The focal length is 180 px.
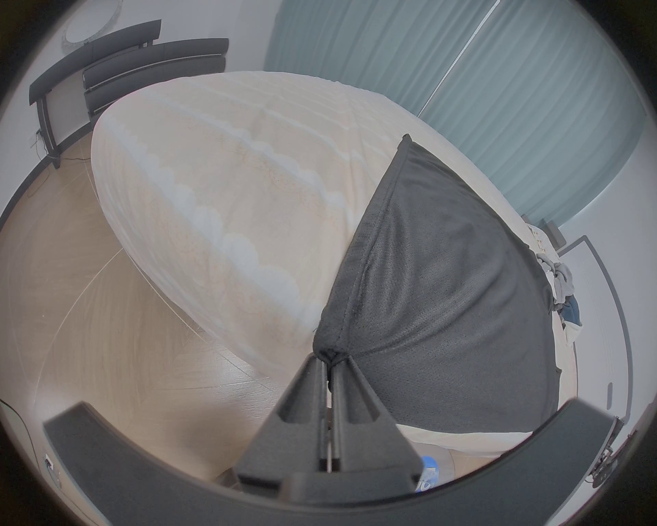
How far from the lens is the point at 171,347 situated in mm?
333

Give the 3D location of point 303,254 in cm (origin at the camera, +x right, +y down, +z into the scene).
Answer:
(-1.3, -0.5, 10.0)

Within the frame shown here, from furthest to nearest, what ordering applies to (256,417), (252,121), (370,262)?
1. (256,417)
2. (252,121)
3. (370,262)

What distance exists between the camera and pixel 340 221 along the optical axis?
0.394 ft

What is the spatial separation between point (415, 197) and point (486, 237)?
151mm

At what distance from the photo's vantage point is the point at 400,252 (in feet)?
0.419

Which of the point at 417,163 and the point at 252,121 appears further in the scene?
the point at 417,163

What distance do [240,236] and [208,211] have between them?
0.028 meters

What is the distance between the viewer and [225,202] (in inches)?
3.79

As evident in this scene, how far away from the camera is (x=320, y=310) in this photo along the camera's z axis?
9.2 cm

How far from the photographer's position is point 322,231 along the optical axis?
0.111 metres

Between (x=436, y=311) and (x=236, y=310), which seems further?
(x=436, y=311)

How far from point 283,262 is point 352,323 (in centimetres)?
5.0

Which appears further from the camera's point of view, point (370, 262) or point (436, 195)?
point (436, 195)

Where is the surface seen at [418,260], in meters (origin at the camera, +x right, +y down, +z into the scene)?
(0.072, -0.003, 0.131)

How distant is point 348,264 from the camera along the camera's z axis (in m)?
0.106

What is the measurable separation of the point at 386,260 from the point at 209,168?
14.1 centimetres

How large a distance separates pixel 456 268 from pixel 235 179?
19.8cm

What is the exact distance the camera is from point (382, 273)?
0.113 meters

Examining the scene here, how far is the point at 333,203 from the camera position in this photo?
0.412 feet

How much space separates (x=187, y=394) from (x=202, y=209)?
48.4 centimetres

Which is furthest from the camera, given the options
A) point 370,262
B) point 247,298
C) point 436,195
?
point 436,195

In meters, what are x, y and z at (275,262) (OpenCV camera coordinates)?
(-0.027, 0.000, 0.094)
